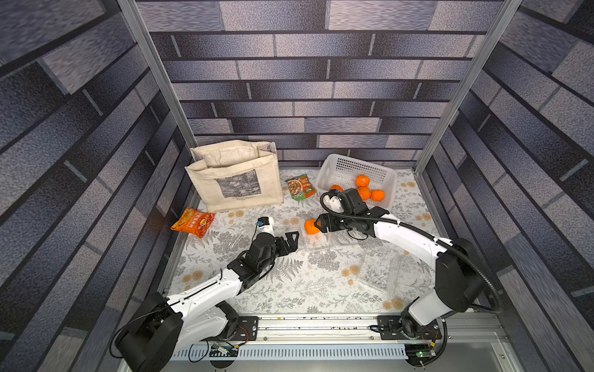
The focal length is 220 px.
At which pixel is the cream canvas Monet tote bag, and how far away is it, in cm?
(228, 174), 86.9 cm
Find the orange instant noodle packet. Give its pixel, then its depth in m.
(196, 222), 0.974 m
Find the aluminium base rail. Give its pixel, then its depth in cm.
(320, 337), 74.9 cm
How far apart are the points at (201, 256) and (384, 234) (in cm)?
72.5
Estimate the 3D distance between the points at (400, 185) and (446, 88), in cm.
47.3
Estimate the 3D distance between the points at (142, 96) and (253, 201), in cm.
58.4
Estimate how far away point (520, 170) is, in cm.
68.4
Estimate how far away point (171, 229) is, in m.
0.959
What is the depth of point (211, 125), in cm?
106.6
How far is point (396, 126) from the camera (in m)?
1.091
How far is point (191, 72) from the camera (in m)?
0.882
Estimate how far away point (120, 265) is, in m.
0.697
